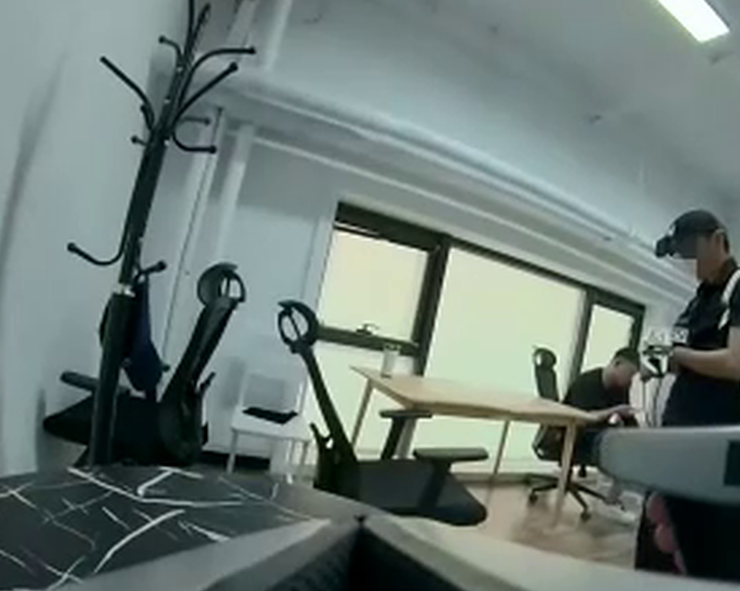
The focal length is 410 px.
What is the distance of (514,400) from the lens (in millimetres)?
2306

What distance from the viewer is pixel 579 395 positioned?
106.27 inches

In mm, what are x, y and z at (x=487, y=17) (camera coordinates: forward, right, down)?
(2569, 851, -1991)

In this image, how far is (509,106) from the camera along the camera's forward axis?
8.886ft

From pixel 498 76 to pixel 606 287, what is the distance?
6.752 feet

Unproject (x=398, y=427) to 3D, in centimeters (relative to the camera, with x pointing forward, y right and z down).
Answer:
(174.0, 12.9, 58.6)

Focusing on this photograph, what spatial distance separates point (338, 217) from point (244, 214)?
660mm

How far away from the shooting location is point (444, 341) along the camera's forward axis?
9.772 ft

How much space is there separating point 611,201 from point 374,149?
2.140 metres

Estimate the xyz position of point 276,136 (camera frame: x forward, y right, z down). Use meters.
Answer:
(2.264, -0.537, -0.939)

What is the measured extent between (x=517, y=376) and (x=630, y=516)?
4.514 ft

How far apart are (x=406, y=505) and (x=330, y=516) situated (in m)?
0.746

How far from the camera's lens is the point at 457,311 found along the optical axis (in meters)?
3.031

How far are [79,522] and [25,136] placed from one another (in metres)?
0.914

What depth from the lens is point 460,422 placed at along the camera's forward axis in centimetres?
294.2

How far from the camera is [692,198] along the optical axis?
3.609 meters

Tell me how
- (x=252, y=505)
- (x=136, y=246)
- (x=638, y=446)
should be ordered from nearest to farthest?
(x=638, y=446)
(x=252, y=505)
(x=136, y=246)

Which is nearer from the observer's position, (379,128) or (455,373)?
(379,128)

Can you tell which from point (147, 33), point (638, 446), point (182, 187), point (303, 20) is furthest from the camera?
point (303, 20)

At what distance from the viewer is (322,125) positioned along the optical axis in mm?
2019

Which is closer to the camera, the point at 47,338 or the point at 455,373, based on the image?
the point at 47,338

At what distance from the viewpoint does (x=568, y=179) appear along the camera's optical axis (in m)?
2.870

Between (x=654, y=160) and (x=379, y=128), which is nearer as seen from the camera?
(x=379, y=128)
